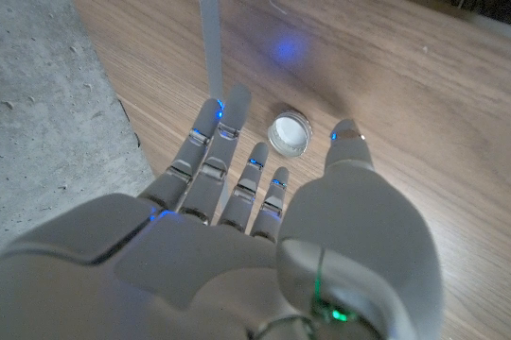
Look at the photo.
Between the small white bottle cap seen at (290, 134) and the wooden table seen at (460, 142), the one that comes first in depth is the wooden table.
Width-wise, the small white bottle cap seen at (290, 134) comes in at 4 centimeters.
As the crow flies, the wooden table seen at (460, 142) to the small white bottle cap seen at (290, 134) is 11 centimeters.
